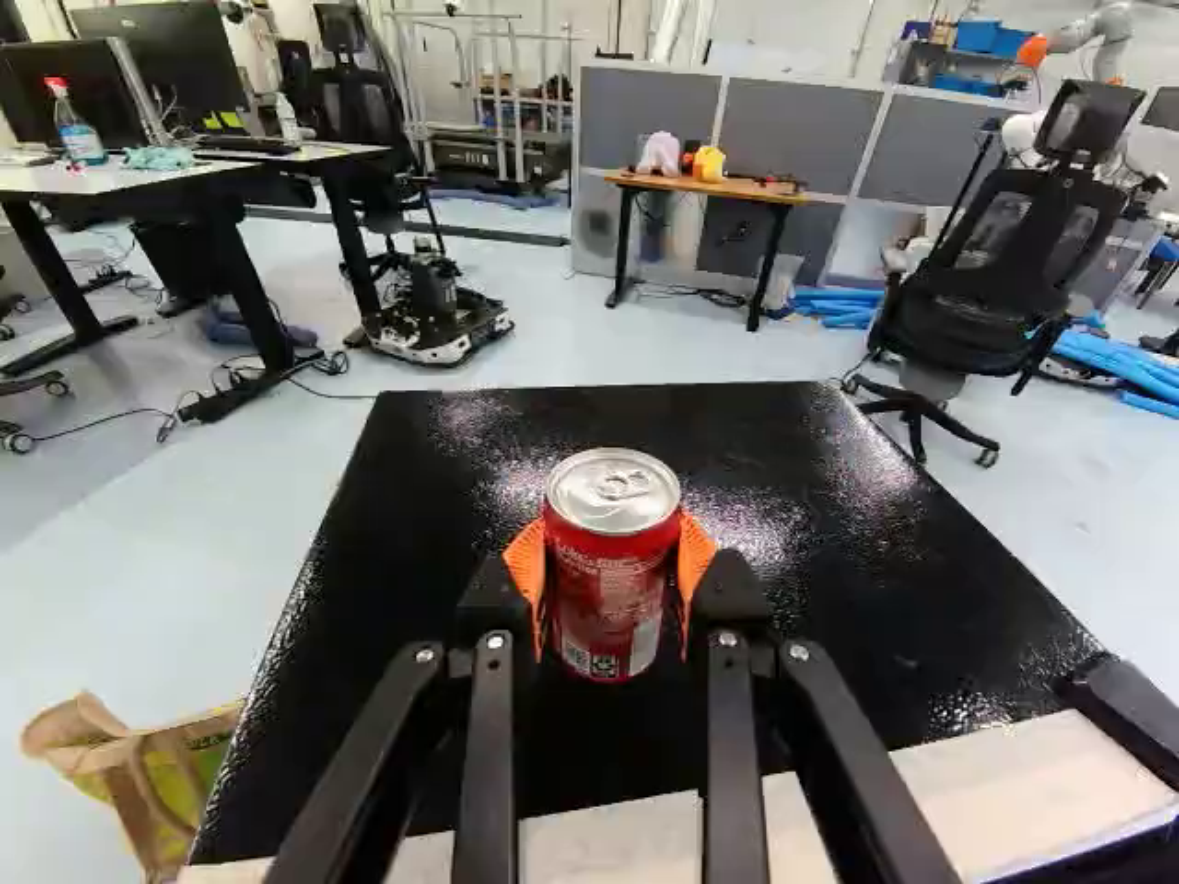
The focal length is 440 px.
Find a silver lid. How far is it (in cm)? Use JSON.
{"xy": [603, 488], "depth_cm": 18.3}
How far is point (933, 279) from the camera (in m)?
1.501
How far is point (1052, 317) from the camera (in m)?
1.437
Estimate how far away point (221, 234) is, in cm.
142.7
